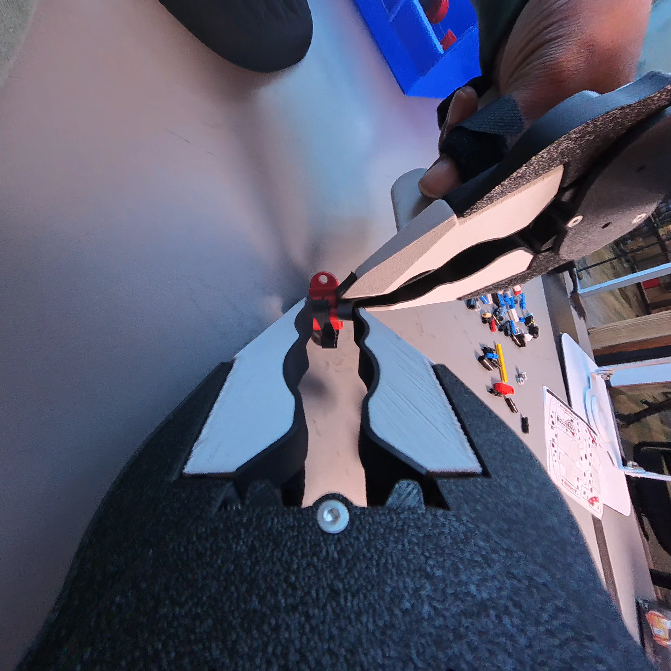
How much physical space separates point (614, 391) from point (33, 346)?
434.1 centimetres

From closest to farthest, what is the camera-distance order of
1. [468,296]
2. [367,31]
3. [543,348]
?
1. [468,296]
2. [367,31]
3. [543,348]

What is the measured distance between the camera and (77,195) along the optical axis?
114 millimetres

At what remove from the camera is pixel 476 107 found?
14.7 centimetres

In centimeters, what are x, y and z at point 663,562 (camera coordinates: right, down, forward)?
(264.5, 183.6, 227.3)

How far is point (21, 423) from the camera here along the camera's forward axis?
89mm

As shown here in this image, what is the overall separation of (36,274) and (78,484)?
75mm

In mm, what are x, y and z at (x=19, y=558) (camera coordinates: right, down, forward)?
(-92, 65, 82)

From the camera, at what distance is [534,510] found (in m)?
0.056

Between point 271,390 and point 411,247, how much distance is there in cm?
8.6

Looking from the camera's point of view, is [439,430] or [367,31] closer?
[439,430]

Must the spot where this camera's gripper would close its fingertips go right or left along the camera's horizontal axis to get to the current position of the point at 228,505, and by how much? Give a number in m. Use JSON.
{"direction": "left", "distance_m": 0.022}

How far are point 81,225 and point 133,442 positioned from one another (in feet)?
0.289

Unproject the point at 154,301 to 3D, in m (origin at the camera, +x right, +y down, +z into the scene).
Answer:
(-0.077, -0.014, 0.121)

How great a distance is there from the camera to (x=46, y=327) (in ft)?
0.323

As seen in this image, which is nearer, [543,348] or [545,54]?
[545,54]

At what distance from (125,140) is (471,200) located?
156 mm

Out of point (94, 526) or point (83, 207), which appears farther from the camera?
point (83, 207)

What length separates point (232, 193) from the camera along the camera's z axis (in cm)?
15.6

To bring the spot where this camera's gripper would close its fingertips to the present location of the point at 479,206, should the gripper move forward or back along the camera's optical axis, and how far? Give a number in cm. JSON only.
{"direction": "back", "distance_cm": 4.3}

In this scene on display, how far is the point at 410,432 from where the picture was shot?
72 mm

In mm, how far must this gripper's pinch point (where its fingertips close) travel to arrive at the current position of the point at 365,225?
100

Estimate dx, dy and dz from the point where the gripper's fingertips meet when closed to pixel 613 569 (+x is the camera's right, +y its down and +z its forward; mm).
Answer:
(313, 278, 165)

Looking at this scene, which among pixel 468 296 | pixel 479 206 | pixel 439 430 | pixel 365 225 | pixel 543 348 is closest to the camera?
pixel 439 430

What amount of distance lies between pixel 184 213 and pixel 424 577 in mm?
161

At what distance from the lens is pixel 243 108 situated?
17.7 centimetres

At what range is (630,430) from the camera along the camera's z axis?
2.987 metres
